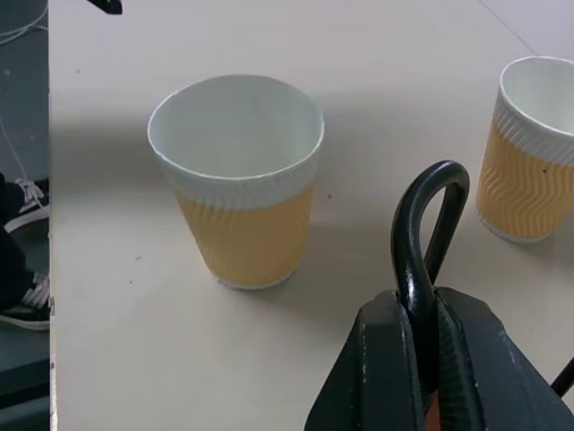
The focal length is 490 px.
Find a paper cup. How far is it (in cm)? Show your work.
Pixel: (237, 138)
Edges: (213, 79), (298, 263)
Size in pixels = sqrt((298 - 213)^2 + (263 - 79)^2) = 203 px
Physical size ≈ 9.8 cm
Distance = focal length * physical size / size in pixels = 490 * 9.8 / 203 = 23.7 cm
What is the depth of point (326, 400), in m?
0.069
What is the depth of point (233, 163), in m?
0.249
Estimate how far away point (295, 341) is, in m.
0.246
